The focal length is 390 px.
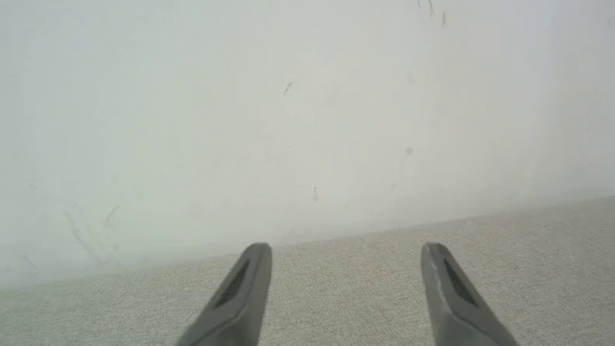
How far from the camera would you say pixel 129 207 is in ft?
1.483

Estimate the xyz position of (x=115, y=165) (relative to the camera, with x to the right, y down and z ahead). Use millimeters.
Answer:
(-198, -6, 432)

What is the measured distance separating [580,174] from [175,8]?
0.626m

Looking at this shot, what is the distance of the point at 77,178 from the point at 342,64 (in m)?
0.301

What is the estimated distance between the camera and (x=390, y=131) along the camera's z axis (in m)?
0.484

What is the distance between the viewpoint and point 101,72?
15.57 inches

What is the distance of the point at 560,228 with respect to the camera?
1.173 feet

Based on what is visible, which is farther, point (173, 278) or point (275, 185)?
point (275, 185)

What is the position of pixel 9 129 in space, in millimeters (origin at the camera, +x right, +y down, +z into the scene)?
(-278, -40, 398)

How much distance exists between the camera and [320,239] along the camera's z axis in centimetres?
52.2

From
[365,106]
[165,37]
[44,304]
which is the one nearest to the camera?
[44,304]

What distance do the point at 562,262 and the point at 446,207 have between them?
0.259 meters

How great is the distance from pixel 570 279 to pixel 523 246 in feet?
0.185

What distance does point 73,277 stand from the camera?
469mm

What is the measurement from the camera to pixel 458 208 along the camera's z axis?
1.833 ft

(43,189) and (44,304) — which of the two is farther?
(43,189)

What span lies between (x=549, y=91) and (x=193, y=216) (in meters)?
0.501

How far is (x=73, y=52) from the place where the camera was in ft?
1.262

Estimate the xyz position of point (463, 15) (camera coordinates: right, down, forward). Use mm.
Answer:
(182, -185, 445)

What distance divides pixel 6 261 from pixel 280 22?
0.388 metres

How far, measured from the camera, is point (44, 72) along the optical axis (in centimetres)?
38.6

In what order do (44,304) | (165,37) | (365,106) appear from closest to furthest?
1. (44,304)
2. (165,37)
3. (365,106)

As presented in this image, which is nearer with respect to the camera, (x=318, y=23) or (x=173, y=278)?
(x=173, y=278)
